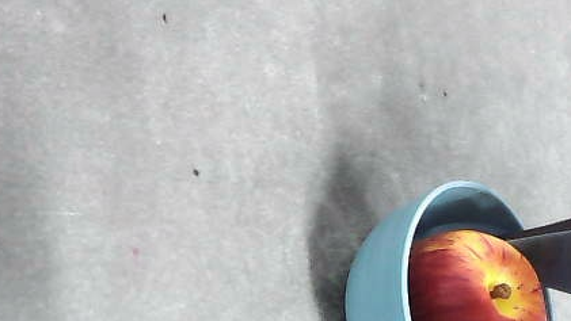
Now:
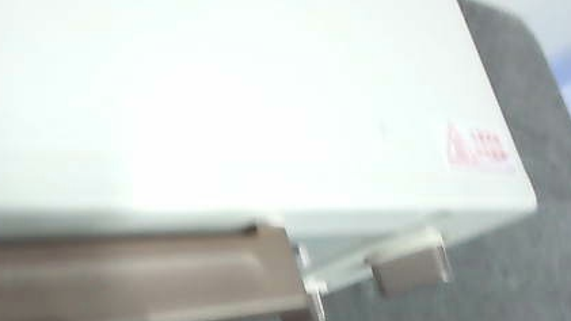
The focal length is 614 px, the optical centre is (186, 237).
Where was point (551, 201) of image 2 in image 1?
out of view
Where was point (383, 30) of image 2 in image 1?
out of view
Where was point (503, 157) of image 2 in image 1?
out of view
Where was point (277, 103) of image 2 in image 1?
out of view
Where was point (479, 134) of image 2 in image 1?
out of view
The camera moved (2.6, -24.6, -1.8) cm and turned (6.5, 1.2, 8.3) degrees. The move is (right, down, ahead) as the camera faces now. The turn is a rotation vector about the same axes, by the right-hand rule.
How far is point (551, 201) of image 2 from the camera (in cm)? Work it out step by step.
Match in image 1: out of view, so can't triangulate
Depth ≈ 74.7 cm
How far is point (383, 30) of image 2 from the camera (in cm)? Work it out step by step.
Match in image 1: out of view, so can't triangulate
Depth ≈ 23.9 cm
